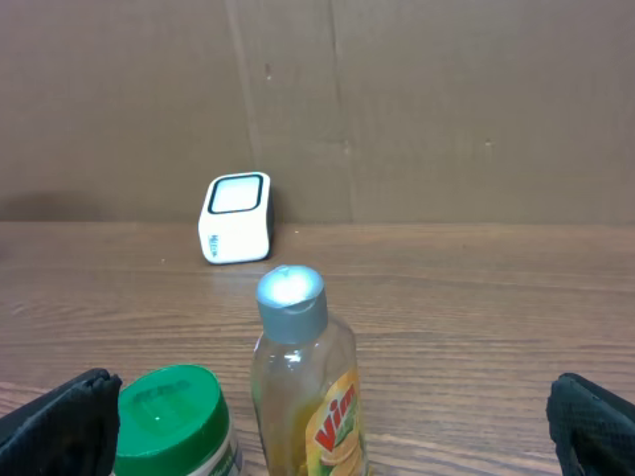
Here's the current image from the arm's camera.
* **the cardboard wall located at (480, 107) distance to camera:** 533 millimetres
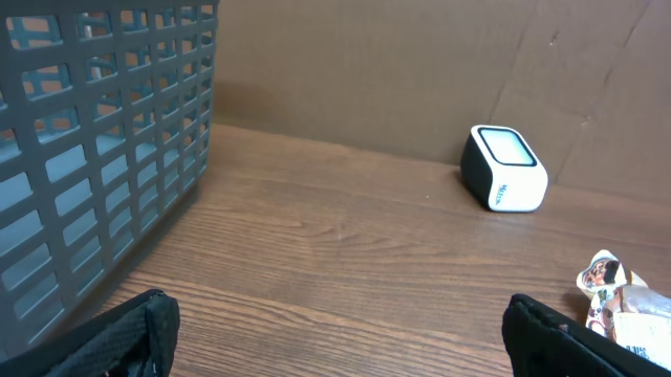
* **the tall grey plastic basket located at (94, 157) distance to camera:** 207 millimetres
